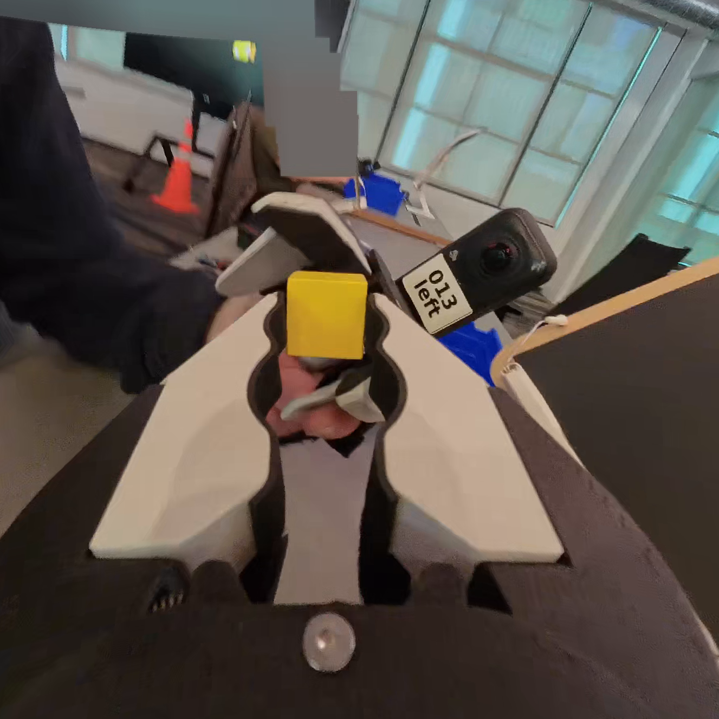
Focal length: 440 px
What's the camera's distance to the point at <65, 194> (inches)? 13.5 in
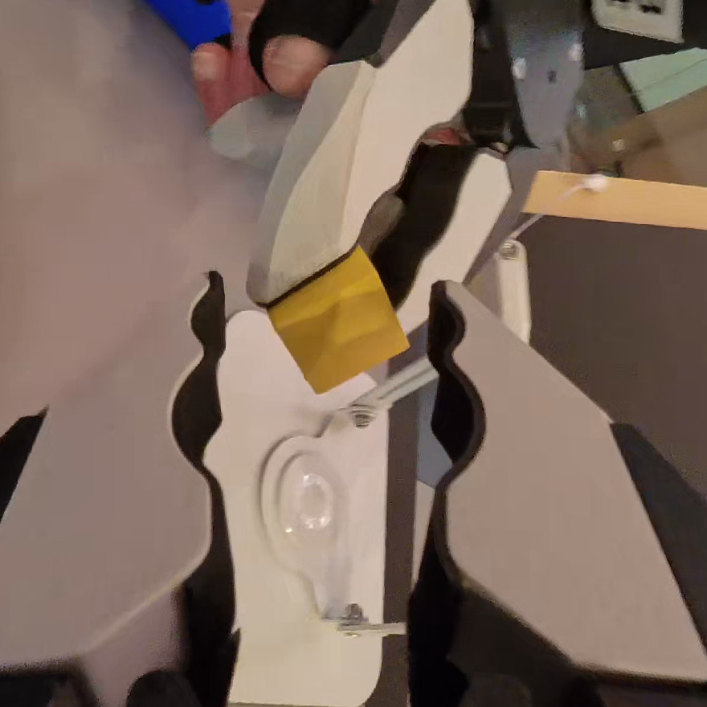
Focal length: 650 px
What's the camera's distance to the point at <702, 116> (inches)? 152.6 in
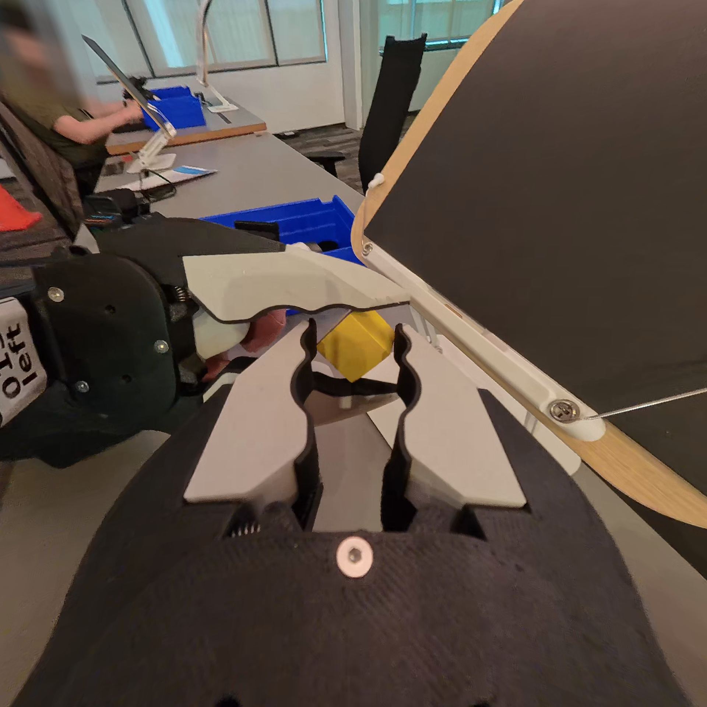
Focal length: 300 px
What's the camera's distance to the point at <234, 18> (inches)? 139.5 in
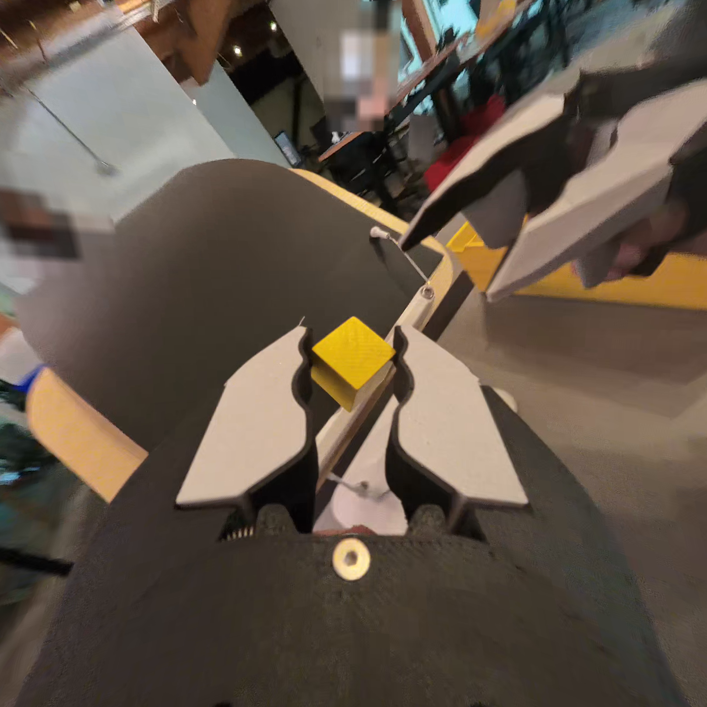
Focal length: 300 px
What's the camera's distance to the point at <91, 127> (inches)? 126.8 in
